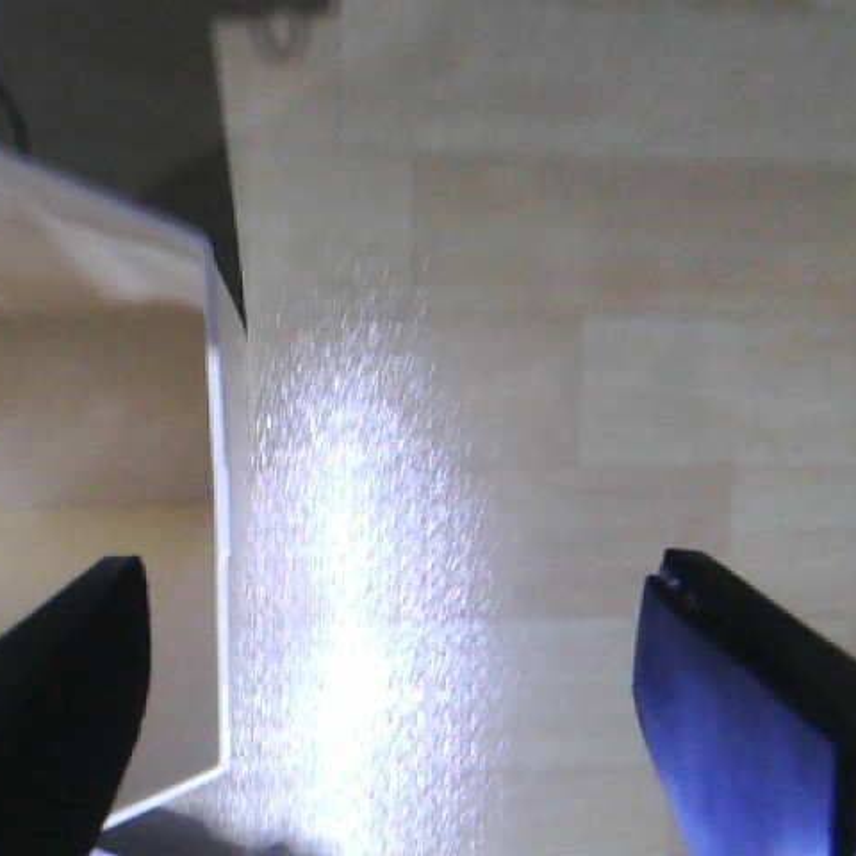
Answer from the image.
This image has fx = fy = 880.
**Tell me the gap between the fingertips and the dark monitor at pixel (789, 749).**
The Euclidean distance from the gripper fingertips to the dark monitor at pixel (789, 749) is 5.3 centimeters.

